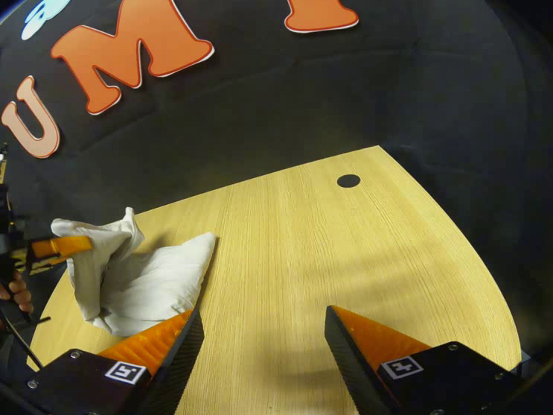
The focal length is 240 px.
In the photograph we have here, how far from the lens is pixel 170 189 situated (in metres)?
0.705

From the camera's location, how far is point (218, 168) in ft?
2.150

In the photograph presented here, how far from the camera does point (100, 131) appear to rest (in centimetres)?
49.2

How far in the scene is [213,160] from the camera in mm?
632

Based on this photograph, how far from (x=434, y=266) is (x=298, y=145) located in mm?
464

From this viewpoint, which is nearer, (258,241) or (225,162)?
(258,241)

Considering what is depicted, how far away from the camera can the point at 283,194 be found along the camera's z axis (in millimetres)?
580

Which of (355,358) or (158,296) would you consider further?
(158,296)

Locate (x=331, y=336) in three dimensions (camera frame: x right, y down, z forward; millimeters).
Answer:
(36, 90, 126)

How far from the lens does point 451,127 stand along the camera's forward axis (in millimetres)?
433

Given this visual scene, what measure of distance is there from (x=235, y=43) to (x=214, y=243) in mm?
485

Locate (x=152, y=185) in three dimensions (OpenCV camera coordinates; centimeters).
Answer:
(-39.1, -7.9, 68.4)

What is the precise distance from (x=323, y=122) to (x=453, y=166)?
1.203ft

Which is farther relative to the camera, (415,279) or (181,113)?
(181,113)

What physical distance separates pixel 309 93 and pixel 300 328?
20.79 inches

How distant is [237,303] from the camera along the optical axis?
362mm

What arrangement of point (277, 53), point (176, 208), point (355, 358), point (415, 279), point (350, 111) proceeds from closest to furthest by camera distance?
point (355, 358), point (415, 279), point (277, 53), point (350, 111), point (176, 208)

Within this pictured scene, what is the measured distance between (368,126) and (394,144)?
10.6 centimetres

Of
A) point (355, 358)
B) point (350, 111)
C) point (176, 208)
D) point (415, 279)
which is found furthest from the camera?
point (176, 208)

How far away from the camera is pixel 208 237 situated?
490 mm

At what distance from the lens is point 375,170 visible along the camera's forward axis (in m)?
0.532

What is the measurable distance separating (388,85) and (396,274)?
484mm

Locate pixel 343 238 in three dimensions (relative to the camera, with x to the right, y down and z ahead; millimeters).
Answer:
(119, 62, 406)
